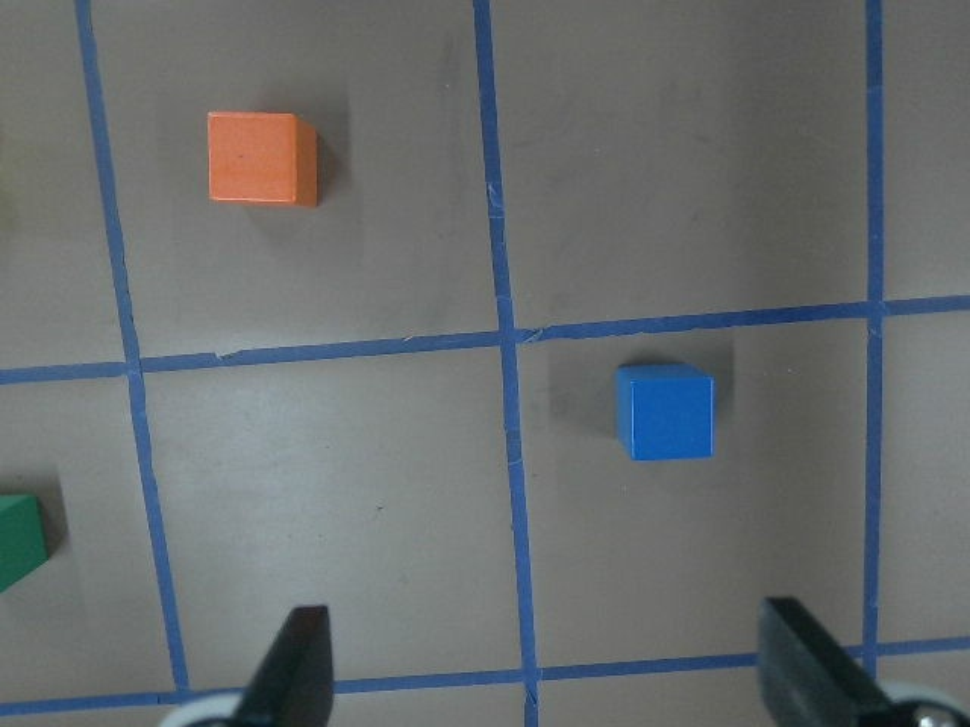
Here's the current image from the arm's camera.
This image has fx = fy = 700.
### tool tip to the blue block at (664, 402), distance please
271 millimetres

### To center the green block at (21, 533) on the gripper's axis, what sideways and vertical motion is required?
320 millimetres left, 88 millimetres down

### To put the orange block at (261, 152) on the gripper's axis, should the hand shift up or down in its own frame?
up

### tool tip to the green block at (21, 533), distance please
443 millimetres

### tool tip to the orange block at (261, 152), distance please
323 millimetres

